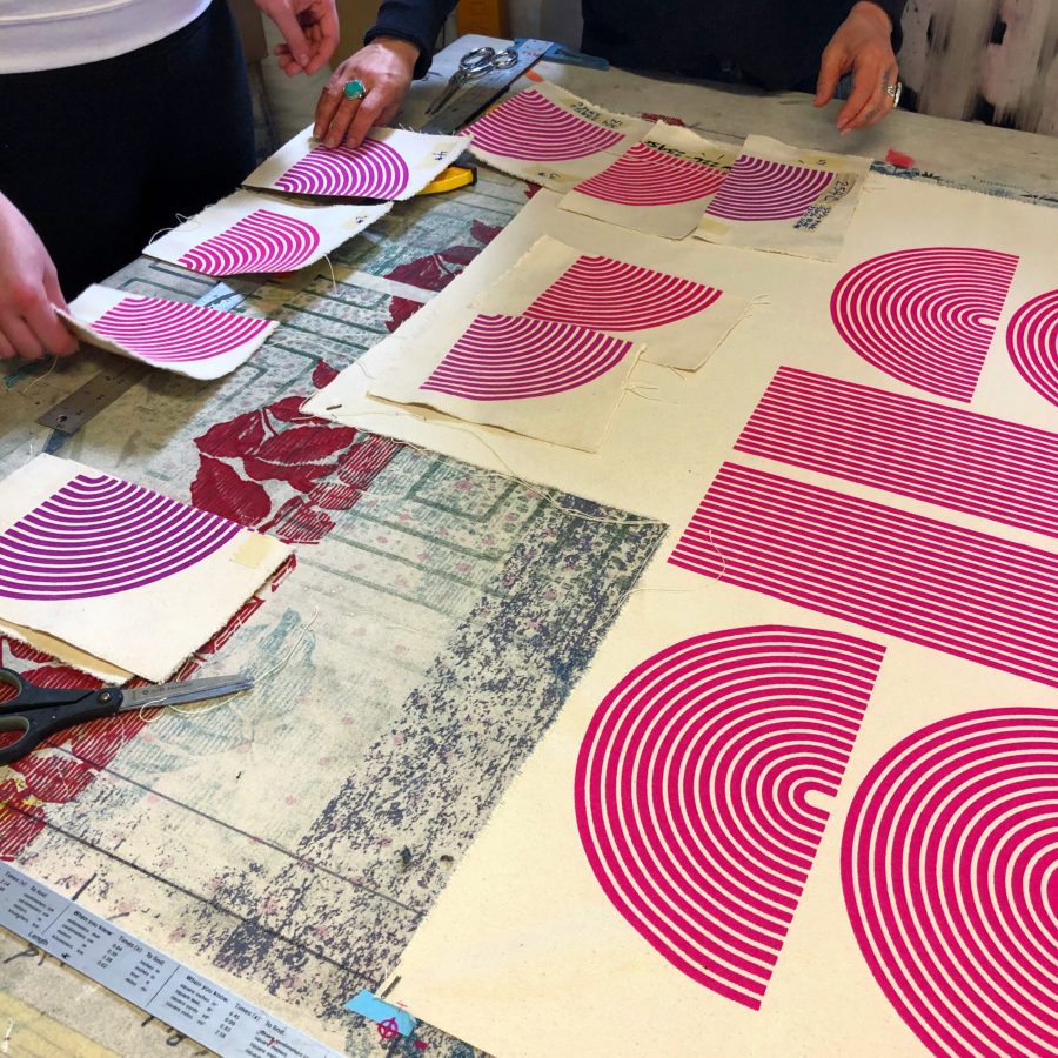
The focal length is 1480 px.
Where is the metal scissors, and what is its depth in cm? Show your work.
Location: (474, 71)
Edge pixels: (426, 109), (516, 48)
Size in pixels = √((516 − 426)² + (109 − 48)²) = 109 px
Real size ≈ 11.9 cm
Depth = focal length × real size ÷ size in pixels = 1480 × 11.9 ÷ 109 = 161.6 cm
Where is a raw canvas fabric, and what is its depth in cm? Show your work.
Location: (617, 301)
Edge pixels: (502, 275), (735, 325)
Size in pixels = √((735 − 502)² + (325 − 275)²) = 238 px
Real size ≈ 20.2 cm
Depth = focal length × real size ÷ size in pixels = 1480 × 20.2 ÷ 238 = 125.6 cm
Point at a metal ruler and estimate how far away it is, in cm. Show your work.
Location: (116, 377)
Edge pixels: (48, 427), (236, 290)
Size in pixels = √((236 − 48)² + (427 − 290)²) = 233 px
Real size ≈ 18.3 cm
Depth = focal length × real size ÷ size in pixels = 1480 × 18.3 ÷ 233 = 116.2 cm
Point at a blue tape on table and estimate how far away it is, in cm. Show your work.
Location: (381, 1011)
Edge pixels: (352, 998), (414, 1026)
Size in pixels = √((414 − 352)² + (1026 − 998)²) = 68 px
Real size ≈ 3.9 cm
Depth = focal length × real size ÷ size in pixels = 1480 × 3.9 ÷ 68 = 84.9 cm
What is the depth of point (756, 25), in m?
1.554
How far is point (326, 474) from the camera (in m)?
1.101
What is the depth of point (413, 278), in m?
1.291
